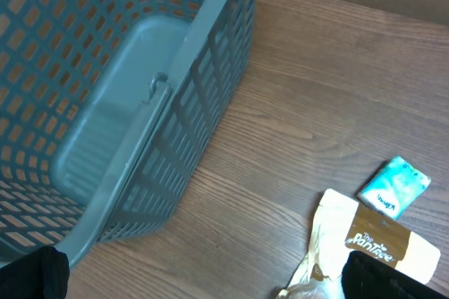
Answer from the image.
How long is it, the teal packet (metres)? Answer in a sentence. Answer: In the real world, the longest dimension of the teal packet is about 0.075 m.
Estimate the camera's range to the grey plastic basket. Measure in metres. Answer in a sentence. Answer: From where the picture was taken, the grey plastic basket is about 0.472 m away.
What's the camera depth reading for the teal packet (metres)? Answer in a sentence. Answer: The distance from the camera to the teal packet is 0.377 m.
